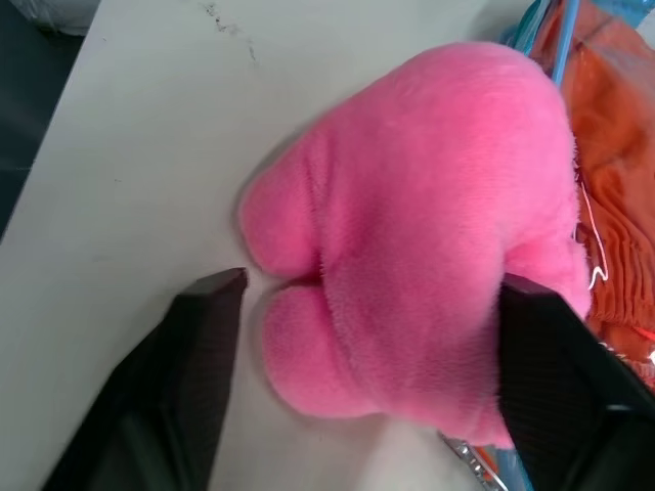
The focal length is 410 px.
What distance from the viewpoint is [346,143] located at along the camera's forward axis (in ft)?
0.308

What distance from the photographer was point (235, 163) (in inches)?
5.12

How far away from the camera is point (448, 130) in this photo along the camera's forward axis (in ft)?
0.272

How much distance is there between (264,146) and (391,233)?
2.62 inches

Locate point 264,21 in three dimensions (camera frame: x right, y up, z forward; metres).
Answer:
(-0.023, 0.088, 0.158)

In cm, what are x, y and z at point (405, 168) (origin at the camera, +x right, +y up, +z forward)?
(1.8, 1.7, 8.7)

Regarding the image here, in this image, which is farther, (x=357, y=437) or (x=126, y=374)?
(x=357, y=437)

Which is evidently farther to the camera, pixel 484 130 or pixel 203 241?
pixel 203 241

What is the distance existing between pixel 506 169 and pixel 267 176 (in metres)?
0.061

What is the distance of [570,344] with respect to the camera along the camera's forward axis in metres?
0.067

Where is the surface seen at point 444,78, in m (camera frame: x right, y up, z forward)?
(0.026, 0.036, 0.086)

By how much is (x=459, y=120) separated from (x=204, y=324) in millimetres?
64

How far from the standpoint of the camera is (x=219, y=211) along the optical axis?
122mm

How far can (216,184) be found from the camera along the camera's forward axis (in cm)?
12.5

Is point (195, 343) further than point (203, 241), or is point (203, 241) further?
point (203, 241)

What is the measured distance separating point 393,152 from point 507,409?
0.057 meters

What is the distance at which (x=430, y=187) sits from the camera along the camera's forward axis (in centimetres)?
8.4

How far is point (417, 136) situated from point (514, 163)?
21 mm

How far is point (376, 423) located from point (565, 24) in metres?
0.146

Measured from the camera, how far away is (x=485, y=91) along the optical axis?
0.083m

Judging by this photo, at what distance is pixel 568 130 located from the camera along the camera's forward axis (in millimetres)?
93
